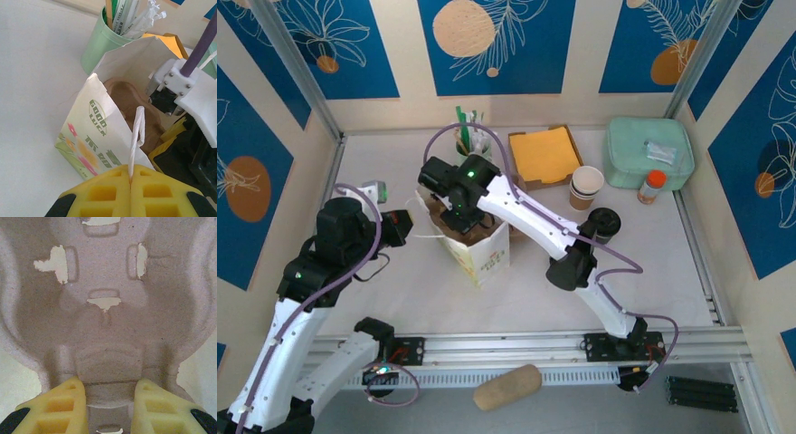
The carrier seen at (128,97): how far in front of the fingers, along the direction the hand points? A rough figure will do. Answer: 17 centimeters.
